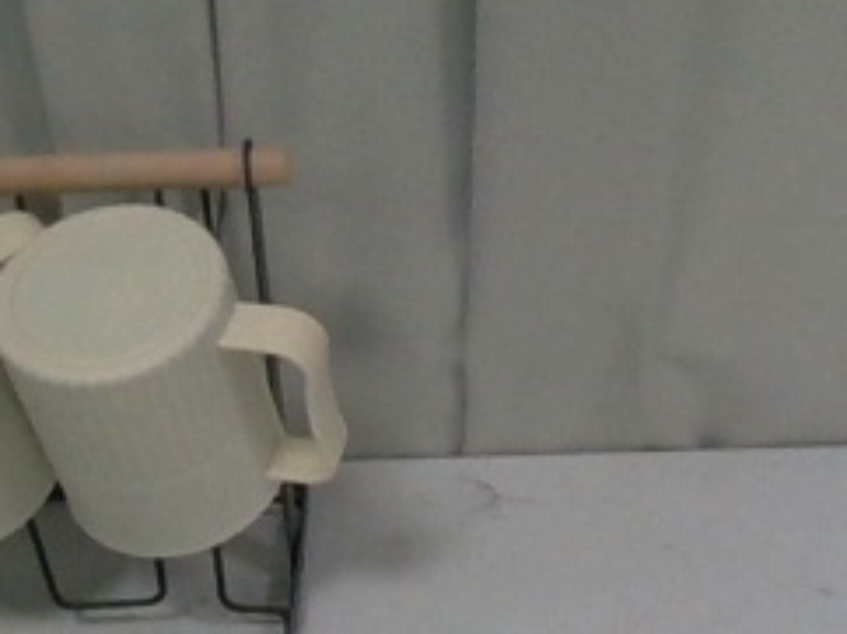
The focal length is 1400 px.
[request] how wide the white mug seen at (127, 334) is?
1) 2.3 inches 2) 5.1 inches 3) 3.4 inches 4) 1.6 inches
[reply] 3
[request] Depth to the white mug seen at (127, 334), please.
1) 3.8 inches 2) 7.9 inches 3) 1.9 inches 4) 16.4 inches
[reply] 4
